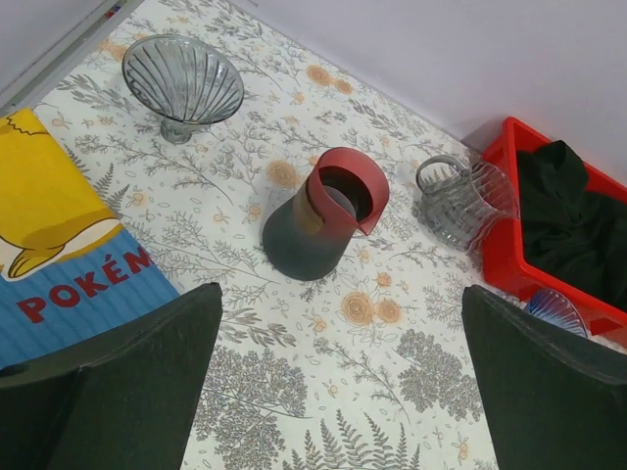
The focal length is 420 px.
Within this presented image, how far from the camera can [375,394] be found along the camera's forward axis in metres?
0.43

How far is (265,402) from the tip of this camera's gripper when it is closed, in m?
0.27

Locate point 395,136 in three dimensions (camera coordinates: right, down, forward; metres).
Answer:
(0.125, -0.149, 0.630)

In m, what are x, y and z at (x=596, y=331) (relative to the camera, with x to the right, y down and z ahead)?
(0.412, 0.140, 0.574)

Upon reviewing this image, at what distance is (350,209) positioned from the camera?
40.0cm

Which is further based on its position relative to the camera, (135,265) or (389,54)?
(389,54)

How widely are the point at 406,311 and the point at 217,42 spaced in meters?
0.43

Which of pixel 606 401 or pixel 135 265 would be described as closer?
pixel 606 401

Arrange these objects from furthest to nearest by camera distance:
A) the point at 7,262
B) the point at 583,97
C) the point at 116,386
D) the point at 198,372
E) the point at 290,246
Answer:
the point at 583,97, the point at 290,246, the point at 7,262, the point at 198,372, the point at 116,386

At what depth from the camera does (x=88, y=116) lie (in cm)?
44.7

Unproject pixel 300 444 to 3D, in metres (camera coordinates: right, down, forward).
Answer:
(-0.011, 0.188, 0.378)

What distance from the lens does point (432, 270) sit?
0.54m

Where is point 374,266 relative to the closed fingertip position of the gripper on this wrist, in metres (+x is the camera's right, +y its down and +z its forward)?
(0.064, 0.018, 0.352)

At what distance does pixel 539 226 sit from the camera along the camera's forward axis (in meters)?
0.59

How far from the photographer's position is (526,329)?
3.81 inches

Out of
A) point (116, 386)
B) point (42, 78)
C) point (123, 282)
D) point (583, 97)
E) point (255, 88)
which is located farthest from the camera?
point (583, 97)

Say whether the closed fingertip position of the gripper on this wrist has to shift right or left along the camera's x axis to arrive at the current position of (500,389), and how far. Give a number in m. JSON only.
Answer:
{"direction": "right", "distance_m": 0.040}

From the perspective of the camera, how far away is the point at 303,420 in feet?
1.27

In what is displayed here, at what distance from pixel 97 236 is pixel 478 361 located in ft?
1.12

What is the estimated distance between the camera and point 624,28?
20.36 inches

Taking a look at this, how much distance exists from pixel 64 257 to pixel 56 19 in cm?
28.4

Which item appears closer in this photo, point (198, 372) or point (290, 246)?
point (198, 372)

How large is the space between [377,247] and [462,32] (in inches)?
13.14

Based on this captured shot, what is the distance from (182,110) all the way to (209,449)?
33.8cm

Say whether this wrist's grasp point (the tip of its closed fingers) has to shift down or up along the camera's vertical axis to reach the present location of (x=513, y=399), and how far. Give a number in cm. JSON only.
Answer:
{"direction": "down", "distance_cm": 2.1}

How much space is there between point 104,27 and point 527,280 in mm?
592

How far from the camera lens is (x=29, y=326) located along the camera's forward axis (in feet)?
1.01
